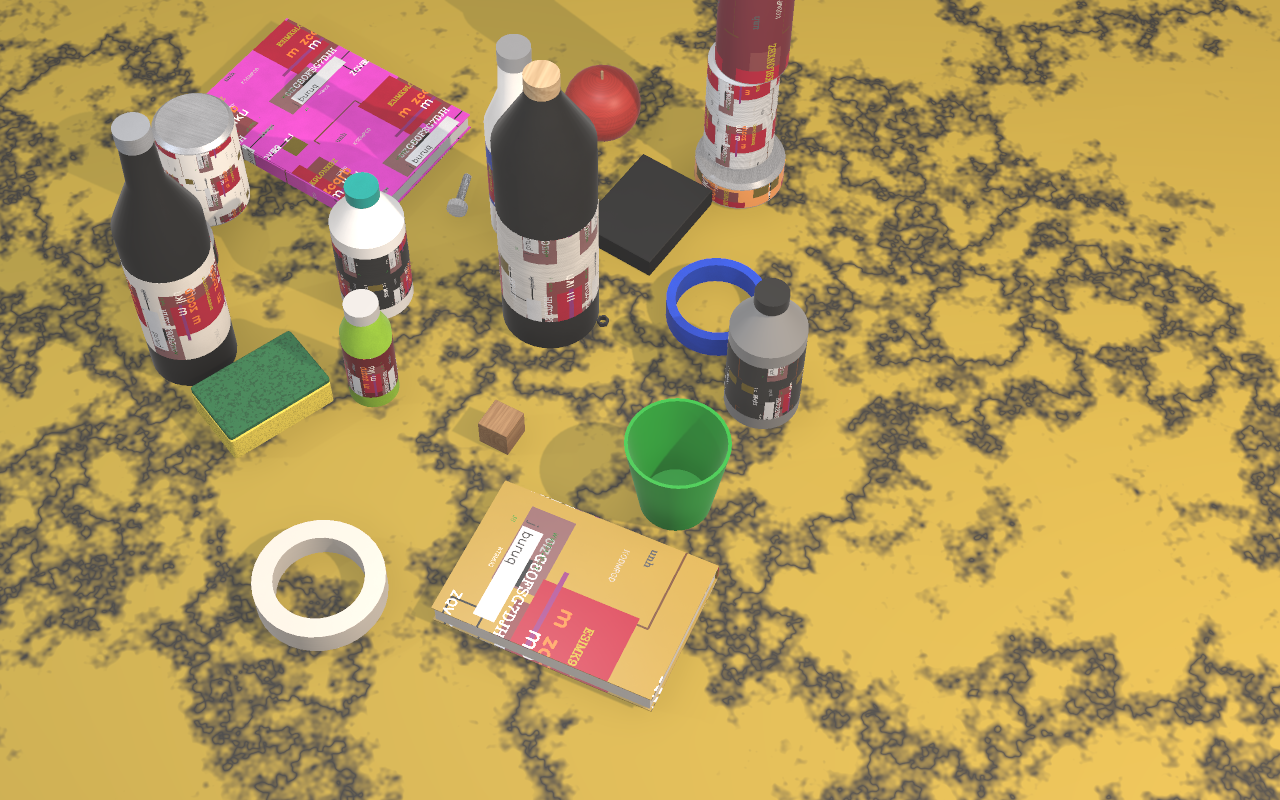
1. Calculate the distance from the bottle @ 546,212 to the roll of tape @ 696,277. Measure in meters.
0.23 m
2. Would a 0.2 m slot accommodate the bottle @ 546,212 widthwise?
yes
